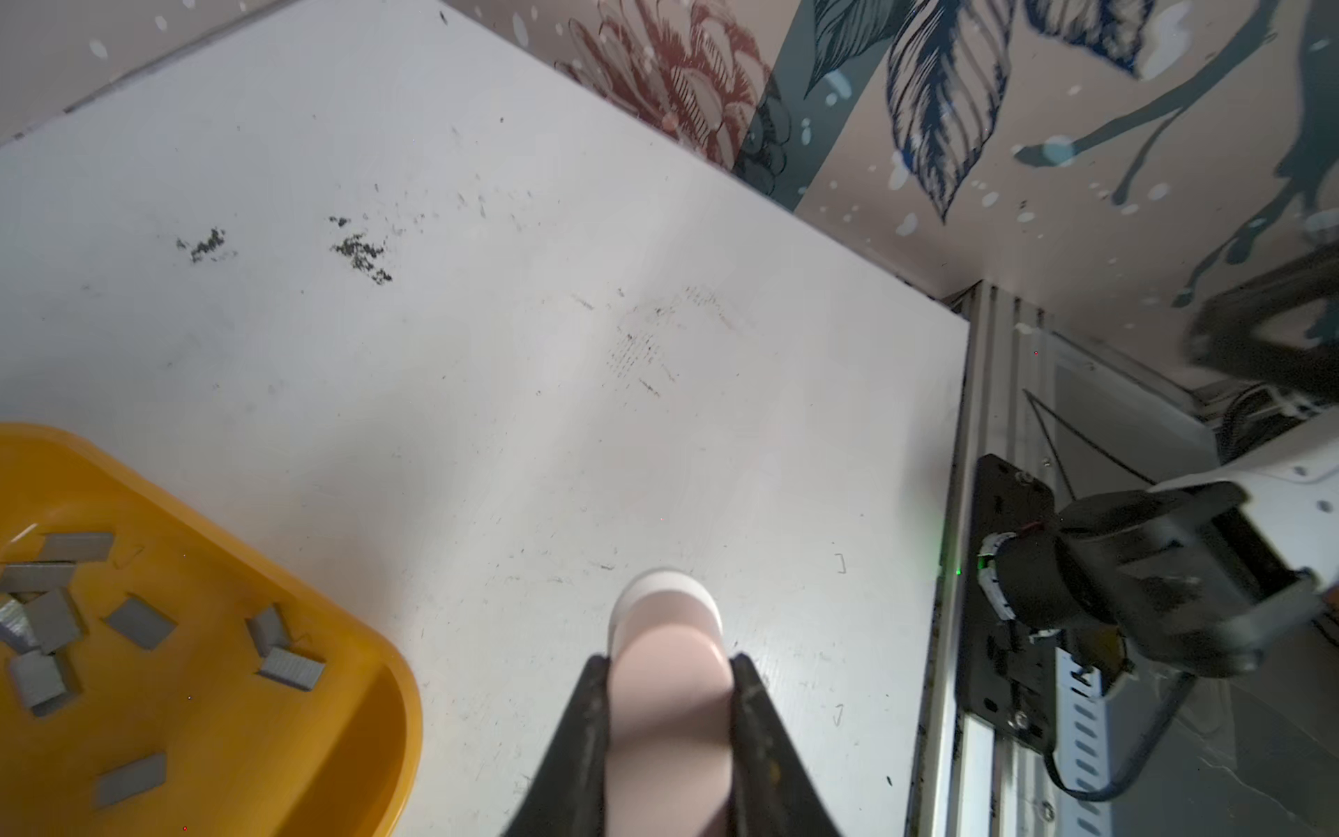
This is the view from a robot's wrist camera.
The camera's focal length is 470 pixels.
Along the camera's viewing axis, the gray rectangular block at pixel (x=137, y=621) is 22.9 cm out.
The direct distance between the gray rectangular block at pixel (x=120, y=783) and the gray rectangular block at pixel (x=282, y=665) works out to 6.4 cm.
